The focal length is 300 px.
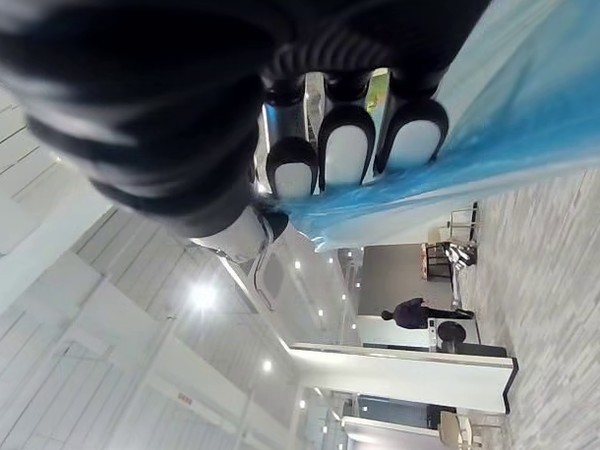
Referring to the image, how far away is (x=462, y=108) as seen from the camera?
99mm

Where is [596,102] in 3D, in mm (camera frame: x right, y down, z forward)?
(78, -32, 82)

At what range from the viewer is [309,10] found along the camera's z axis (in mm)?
49

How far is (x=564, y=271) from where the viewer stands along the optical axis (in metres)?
1.798

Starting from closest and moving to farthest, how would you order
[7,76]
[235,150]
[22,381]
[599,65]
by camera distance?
1. [7,76]
2. [235,150]
3. [599,65]
4. [22,381]

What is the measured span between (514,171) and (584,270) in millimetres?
2067

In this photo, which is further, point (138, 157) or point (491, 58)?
point (491, 58)

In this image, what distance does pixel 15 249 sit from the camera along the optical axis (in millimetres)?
1647

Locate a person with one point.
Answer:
[409, 311]

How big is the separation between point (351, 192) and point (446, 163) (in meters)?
0.031

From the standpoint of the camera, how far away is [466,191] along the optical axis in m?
0.096

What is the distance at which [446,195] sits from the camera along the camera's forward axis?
98 millimetres

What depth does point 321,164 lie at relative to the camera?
0.333ft

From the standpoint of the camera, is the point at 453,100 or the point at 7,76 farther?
the point at 453,100

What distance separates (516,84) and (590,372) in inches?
85.64

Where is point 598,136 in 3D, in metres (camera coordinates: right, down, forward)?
(0.077, -0.023, 0.081)

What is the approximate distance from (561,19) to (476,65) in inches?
0.88

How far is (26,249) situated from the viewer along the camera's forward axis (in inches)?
66.30
